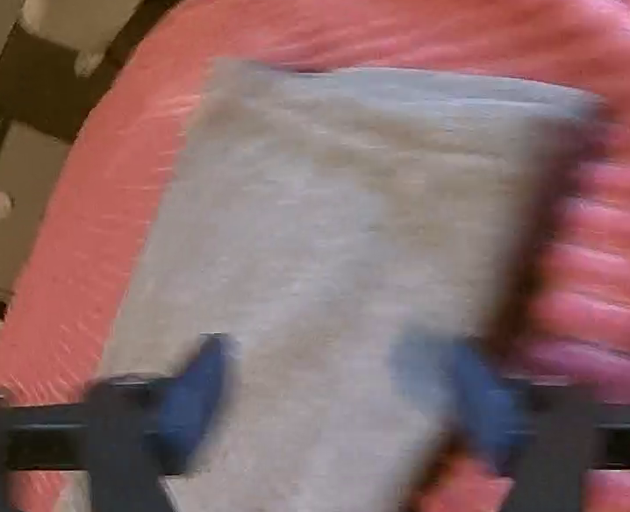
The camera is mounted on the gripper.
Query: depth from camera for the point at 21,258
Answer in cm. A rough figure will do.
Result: The camera is 162 cm from the point at 21,258.
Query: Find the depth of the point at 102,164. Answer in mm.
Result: Depth: 596 mm.
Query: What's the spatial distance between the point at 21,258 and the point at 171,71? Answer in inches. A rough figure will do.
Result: It's about 50 in.
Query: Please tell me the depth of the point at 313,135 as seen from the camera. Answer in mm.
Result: About 245 mm.
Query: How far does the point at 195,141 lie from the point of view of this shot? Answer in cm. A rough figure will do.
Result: 33 cm or so.
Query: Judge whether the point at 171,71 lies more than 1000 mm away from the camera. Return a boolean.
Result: False
